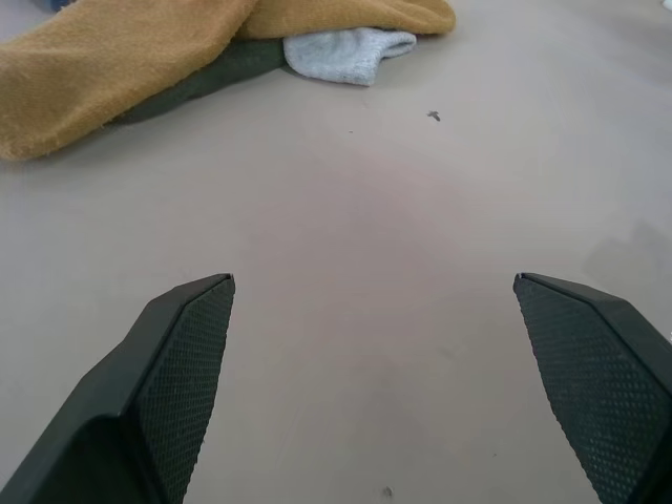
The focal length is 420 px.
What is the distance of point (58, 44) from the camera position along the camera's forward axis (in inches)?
7.15

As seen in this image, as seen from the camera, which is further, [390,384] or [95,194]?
[95,194]

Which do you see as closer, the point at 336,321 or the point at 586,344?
the point at 586,344

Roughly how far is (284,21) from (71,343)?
187mm

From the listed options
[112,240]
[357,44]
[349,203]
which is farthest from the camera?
[357,44]

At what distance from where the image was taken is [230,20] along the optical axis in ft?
0.67

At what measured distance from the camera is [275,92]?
0.712 feet

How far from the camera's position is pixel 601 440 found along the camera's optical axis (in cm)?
7.0

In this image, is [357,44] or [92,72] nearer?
[92,72]

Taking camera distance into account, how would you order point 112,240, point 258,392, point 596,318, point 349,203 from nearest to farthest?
point 596,318, point 258,392, point 112,240, point 349,203

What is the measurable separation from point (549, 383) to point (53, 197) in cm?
17.4

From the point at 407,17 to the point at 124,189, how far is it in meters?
0.20

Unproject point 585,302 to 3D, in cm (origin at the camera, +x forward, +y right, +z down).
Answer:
(7.5, 4.5, 0.9)

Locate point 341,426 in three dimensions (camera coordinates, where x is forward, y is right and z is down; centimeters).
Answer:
(11.7, 0.2, 4.9)

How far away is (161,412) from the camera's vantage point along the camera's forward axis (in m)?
0.06

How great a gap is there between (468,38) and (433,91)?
0.276 ft

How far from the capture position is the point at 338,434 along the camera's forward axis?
0.380 ft

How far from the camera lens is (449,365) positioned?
0.430ft

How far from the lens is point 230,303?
0.10 meters

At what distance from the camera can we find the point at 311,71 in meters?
0.23

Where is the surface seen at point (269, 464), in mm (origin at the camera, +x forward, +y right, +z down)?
(107, -17, 54)

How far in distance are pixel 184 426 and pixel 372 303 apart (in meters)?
0.09

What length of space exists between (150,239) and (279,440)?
8.5 cm
